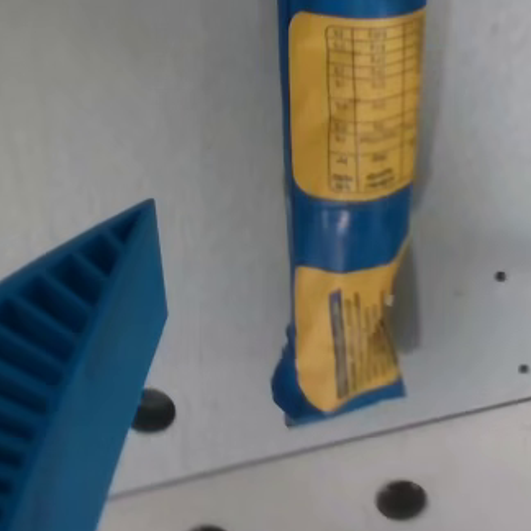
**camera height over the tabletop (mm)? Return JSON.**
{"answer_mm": 265}

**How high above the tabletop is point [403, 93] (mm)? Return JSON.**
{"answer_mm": 30}

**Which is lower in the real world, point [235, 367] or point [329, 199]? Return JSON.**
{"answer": "point [235, 367]"}

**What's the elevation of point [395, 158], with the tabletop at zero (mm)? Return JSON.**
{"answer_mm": 30}

